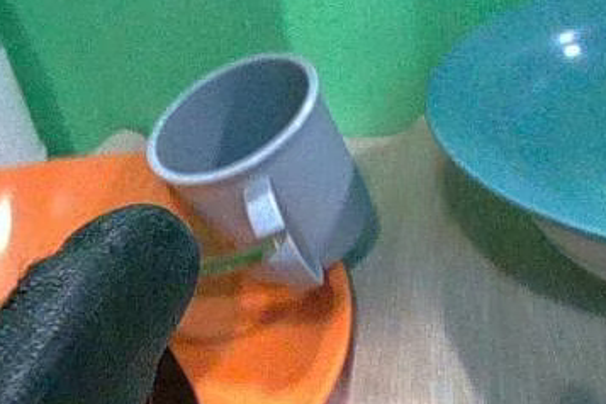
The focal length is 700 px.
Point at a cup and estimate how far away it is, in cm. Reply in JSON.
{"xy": [296, 179], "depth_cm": 26.5}
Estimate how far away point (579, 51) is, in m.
0.333
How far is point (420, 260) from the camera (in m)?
0.327
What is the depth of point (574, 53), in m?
0.332
